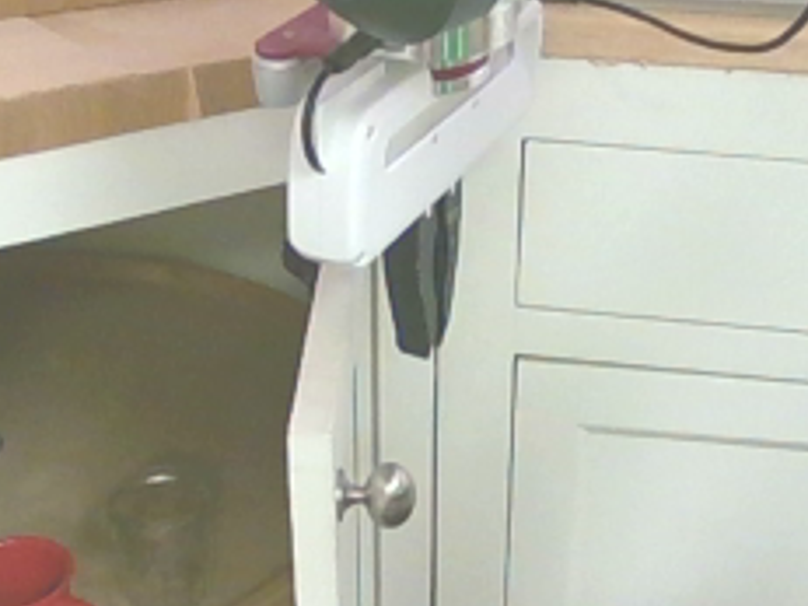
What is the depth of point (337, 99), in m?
0.57
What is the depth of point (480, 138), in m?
0.68
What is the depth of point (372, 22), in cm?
46.9
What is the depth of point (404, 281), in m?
0.69
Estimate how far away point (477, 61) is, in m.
0.62
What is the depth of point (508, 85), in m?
0.70
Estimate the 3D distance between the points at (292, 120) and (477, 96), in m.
0.12
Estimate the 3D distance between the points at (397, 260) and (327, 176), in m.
0.12
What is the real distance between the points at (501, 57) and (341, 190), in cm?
15.5
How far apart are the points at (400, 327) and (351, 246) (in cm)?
13.1
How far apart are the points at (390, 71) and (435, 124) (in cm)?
4.6
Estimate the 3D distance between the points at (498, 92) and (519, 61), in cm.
2.6
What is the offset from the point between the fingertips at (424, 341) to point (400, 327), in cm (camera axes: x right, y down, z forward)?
-1.2, -0.7, -1.3
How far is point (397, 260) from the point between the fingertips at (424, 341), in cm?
6.2
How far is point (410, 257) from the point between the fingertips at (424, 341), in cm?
6.6
